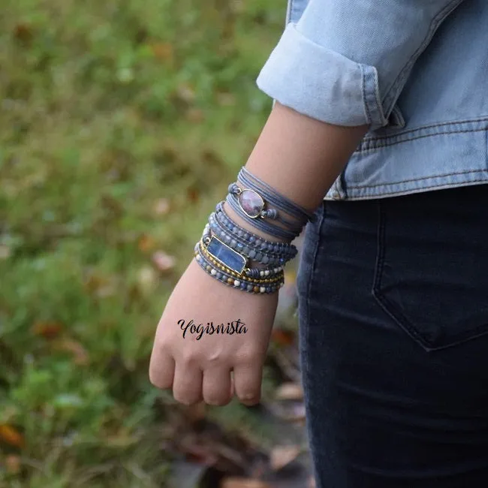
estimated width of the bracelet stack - 66 mm
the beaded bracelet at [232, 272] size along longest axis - 63 mm
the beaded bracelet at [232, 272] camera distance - 813 mm
